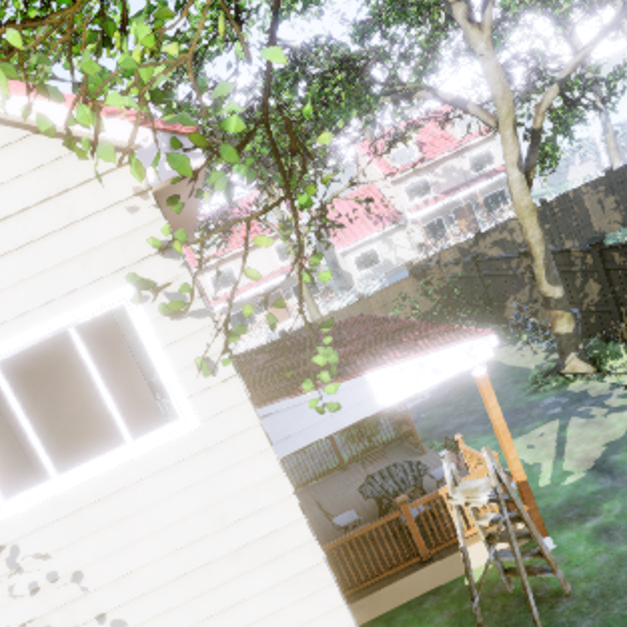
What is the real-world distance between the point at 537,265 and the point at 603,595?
26.7 ft

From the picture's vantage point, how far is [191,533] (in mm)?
5663

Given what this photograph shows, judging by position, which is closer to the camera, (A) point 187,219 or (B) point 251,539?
(B) point 251,539

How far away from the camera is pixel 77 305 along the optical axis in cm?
542

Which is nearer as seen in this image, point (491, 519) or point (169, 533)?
point (169, 533)

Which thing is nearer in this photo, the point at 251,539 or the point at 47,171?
the point at 47,171

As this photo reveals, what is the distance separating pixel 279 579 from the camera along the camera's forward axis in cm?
584

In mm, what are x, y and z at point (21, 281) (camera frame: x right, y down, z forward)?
(-2480, -245, 5337)

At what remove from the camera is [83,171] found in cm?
540

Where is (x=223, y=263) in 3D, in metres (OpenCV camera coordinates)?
(-6.35, -3.17, 44.80)

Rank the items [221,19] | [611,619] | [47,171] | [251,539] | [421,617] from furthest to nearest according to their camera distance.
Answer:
[421,617]
[611,619]
[251,539]
[47,171]
[221,19]

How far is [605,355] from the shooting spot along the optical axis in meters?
14.8

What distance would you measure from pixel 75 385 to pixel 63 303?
326 centimetres

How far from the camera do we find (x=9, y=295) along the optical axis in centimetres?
532

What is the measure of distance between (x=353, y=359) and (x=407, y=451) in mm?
4758

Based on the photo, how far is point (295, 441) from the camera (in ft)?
25.9

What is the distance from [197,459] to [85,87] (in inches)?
125

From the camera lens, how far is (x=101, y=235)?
545 cm

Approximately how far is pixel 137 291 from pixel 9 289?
3.53 feet

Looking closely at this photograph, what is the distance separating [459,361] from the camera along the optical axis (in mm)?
8299

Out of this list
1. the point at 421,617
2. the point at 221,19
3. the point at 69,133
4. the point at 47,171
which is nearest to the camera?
the point at 69,133

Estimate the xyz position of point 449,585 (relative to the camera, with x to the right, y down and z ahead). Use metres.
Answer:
(1.91, 3.88, 8.75)

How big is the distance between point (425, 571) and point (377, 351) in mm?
3200
